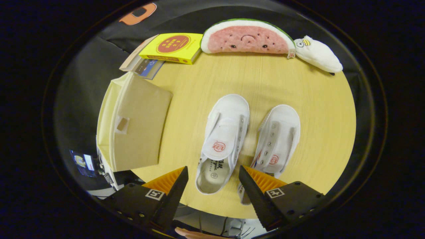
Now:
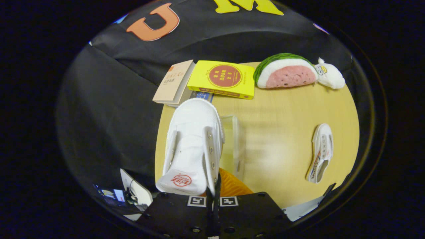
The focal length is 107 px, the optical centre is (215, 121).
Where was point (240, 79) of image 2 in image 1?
[185, 45]
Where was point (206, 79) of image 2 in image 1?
[155, 47]
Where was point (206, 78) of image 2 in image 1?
[155, 47]
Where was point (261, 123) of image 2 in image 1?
[189, 90]
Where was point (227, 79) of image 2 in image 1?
[172, 46]
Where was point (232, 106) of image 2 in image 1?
[172, 72]
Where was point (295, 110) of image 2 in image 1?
[243, 79]
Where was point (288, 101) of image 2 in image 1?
[237, 67]
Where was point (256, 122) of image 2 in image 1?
[185, 89]
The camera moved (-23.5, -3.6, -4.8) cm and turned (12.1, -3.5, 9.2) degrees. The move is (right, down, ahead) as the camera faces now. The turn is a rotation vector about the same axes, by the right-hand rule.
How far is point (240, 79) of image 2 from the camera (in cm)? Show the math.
Same point in image 1: (185, 45)
Lens distortion: too large to triangulate
Estimated depth ≈ 39.0 cm
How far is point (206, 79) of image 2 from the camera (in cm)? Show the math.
Same point in image 1: (155, 47)
Lens distortion: too large to triangulate
Estimated depth ≈ 39.9 cm
